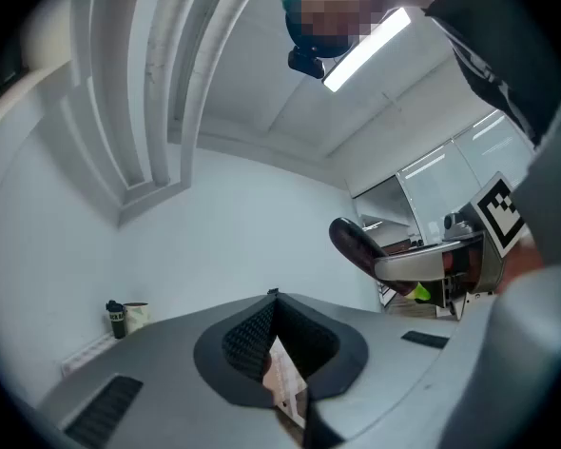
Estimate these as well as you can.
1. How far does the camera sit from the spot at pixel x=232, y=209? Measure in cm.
129.1 cm
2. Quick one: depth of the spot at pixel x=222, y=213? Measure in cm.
123.0 cm
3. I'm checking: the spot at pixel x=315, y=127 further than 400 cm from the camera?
nope
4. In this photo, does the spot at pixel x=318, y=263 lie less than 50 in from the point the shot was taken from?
nope
